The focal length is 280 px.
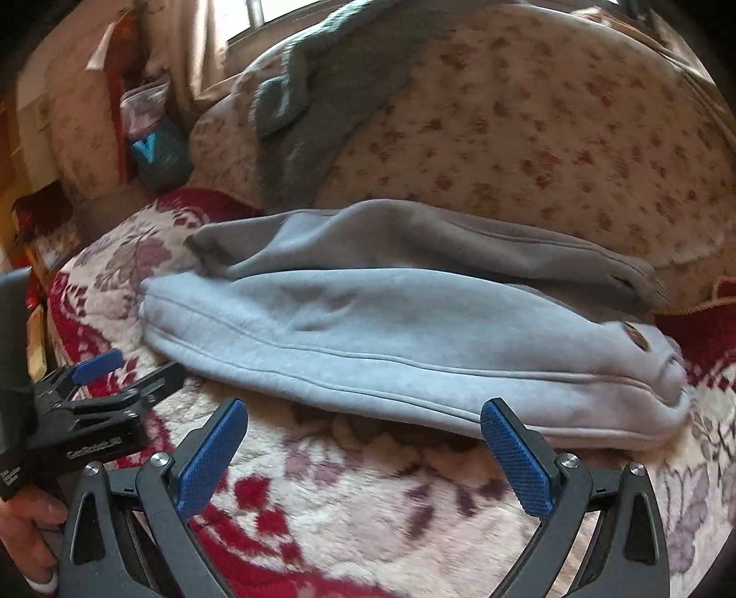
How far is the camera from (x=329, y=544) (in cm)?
14.2

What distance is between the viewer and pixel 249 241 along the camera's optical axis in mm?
404

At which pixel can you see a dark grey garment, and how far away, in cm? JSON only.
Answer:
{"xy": [321, 91], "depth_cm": 39.5}

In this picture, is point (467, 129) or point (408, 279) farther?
point (467, 129)

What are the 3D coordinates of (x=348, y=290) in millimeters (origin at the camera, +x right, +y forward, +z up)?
(-15, 273, 25)

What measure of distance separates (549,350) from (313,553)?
8.52 inches

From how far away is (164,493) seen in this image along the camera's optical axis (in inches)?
1.94

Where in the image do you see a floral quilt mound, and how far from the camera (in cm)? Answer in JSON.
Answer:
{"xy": [529, 128], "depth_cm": 30.2}

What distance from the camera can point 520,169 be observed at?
0.328 meters

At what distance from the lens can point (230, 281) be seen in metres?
0.384

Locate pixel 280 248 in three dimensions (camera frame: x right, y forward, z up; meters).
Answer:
(-0.105, 0.338, 0.086)

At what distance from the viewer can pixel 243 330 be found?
28.3 centimetres

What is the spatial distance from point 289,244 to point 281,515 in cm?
29.5

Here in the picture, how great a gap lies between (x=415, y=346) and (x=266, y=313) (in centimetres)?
17.9

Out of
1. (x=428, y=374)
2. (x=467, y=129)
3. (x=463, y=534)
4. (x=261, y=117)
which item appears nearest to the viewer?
(x=463, y=534)

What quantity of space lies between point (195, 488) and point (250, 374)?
17.7cm

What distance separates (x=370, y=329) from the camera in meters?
0.253

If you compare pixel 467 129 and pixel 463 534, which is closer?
pixel 463 534

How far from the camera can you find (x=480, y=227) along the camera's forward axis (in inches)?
12.80
